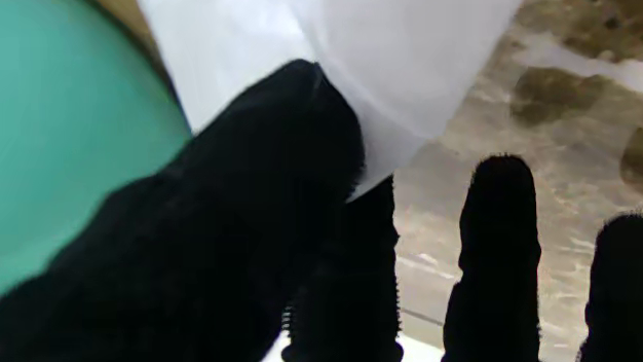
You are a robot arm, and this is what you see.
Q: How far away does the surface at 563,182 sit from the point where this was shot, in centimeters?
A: About 16.6 centimeters.
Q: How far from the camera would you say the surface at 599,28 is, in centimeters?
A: About 11.0 centimeters.
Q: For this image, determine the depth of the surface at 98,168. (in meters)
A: About 0.203 meters.
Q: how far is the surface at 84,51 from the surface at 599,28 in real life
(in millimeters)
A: About 159 millimeters.
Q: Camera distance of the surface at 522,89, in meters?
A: About 0.139 meters.
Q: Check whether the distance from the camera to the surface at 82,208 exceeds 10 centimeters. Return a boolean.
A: True
